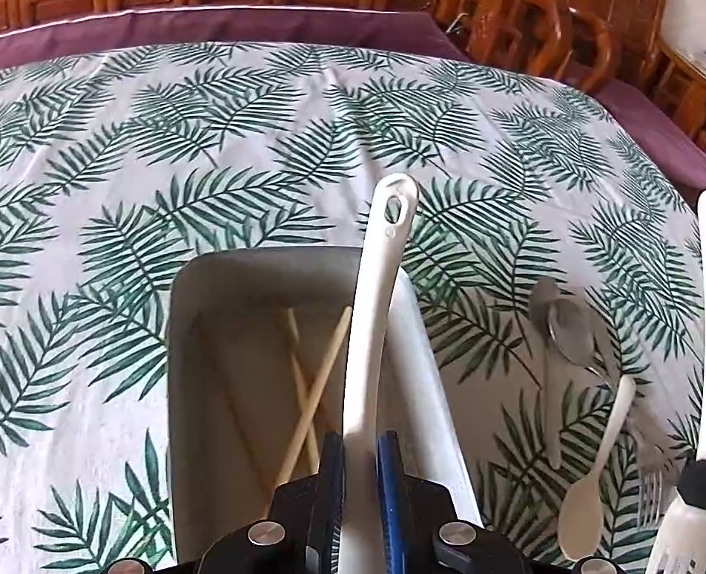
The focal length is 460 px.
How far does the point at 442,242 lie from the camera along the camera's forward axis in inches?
13.70

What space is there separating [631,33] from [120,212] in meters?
1.661

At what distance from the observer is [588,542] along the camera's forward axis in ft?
0.698

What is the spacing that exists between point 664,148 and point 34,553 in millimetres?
1283

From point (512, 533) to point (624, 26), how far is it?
64.89 inches

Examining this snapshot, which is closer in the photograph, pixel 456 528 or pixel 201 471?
pixel 456 528

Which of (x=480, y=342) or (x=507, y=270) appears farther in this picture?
(x=507, y=270)

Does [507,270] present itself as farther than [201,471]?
Yes

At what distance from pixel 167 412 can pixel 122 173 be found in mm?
251

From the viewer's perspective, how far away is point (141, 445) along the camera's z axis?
20.9 cm

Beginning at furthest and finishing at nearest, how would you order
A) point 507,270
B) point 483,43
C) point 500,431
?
point 483,43, point 507,270, point 500,431

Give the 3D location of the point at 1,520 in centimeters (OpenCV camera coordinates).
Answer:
(-18.6, 11.5, 16.1)

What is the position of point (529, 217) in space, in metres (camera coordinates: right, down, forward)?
(0.162, -0.067, 0.397)

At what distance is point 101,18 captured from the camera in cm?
85.2

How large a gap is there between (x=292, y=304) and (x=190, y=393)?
0.082m

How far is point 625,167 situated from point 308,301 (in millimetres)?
516

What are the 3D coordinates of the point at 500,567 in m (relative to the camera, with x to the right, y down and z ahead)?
(0.026, 0.048, 0.065)

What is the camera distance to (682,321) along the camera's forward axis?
1.179 ft

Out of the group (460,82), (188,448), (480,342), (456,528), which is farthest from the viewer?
(460,82)

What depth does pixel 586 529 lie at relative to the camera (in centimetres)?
21.8

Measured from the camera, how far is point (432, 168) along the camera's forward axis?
1.348ft

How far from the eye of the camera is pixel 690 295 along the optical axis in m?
0.390

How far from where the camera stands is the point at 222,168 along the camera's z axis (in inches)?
14.11
